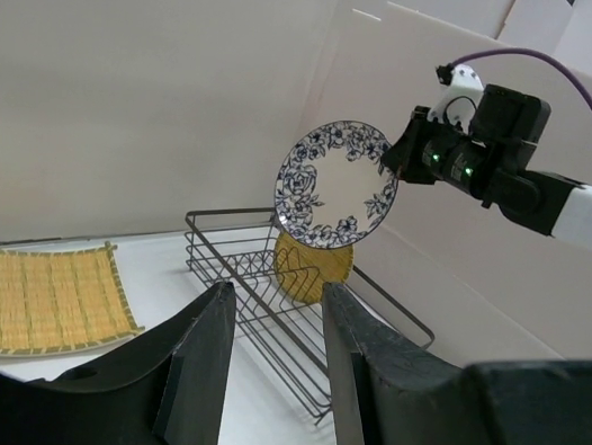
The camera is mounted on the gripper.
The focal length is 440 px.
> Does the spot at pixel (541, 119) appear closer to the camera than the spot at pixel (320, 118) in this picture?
Yep
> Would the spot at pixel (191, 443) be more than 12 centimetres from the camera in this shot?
Nope
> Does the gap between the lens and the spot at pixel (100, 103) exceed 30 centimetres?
Yep
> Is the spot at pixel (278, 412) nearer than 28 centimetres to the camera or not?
Nope
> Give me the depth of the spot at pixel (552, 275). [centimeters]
72.5 centimetres
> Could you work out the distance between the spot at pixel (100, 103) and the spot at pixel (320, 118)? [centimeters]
49.0 centimetres
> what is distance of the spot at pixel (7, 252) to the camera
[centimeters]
64.7 centimetres
